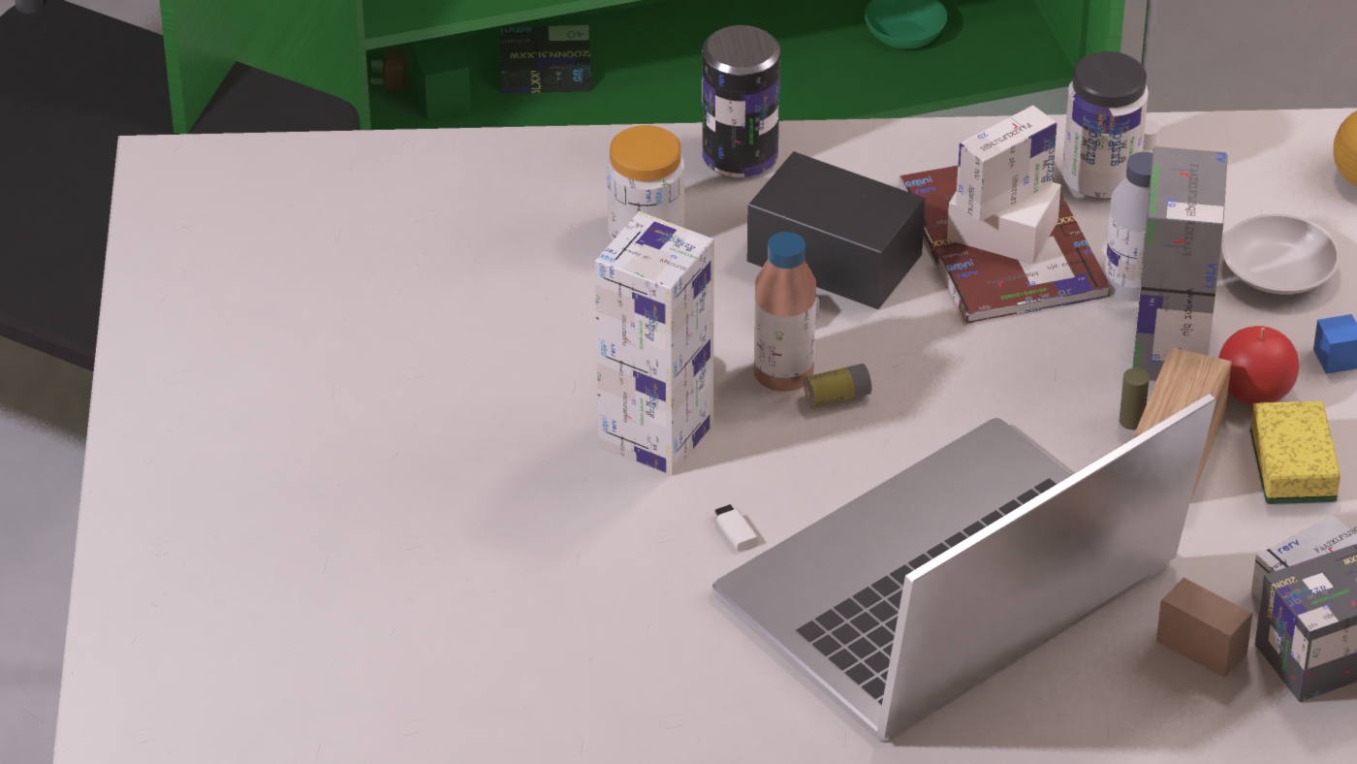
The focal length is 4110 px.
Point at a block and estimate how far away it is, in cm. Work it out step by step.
Position in the image: (1337, 343)
Edge pixels: (1335, 317), (1335, 371)
Apparent span = 371 − 317 = 54 px
True span ≈ 4.4 cm
Distance = focal length × true span ÷ apparent span = 4110 × 4.4 ÷ 54 = 334.9 cm
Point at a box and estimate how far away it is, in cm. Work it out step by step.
Position in the image: (1006, 163)
Edge pixels: (957, 189), (1056, 136)
Apparent span = √((1056 − 957)² + (189 − 136)²) = 112 px
True span ≈ 9.3 cm
Distance = focal length × true span ÷ apparent span = 4110 × 9.3 ÷ 112 = 341.3 cm
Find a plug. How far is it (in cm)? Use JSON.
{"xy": [736, 527], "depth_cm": 322.2}
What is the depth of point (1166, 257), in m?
3.268
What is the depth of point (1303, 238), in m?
3.474
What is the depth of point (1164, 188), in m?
3.269
